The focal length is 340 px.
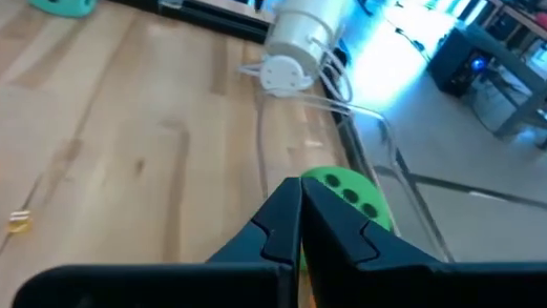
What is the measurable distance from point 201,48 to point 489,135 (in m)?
3.086

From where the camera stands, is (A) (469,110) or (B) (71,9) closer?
(B) (71,9)

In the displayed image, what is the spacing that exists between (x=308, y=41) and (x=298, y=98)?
0.100 m

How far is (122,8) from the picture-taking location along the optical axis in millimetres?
583

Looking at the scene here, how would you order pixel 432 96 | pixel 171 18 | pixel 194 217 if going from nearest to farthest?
pixel 194 217 → pixel 171 18 → pixel 432 96

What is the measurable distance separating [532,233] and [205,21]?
236.8cm

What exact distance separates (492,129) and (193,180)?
10.957 feet

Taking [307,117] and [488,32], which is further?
[488,32]

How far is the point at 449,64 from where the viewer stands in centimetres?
320.0

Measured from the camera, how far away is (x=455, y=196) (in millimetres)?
2090

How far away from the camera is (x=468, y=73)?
3.152 meters

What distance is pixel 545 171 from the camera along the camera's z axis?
2801 millimetres

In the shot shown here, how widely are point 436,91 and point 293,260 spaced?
3558 millimetres

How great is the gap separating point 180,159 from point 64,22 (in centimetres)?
30.5

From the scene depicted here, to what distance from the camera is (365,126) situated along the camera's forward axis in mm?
539

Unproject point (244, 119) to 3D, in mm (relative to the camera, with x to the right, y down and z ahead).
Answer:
(-42, -50, 485)

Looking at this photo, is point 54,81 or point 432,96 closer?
point 54,81

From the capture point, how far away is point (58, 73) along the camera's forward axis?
0.418 metres

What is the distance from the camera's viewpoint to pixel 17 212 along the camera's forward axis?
0.279 meters

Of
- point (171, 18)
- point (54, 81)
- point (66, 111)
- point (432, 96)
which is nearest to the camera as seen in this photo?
point (66, 111)

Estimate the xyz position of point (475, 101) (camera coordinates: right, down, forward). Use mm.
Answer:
(1945, -506, 3252)

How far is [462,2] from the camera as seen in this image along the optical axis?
4.084 meters

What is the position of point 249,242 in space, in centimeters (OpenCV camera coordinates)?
(-0.5, 1.7, 6.7)
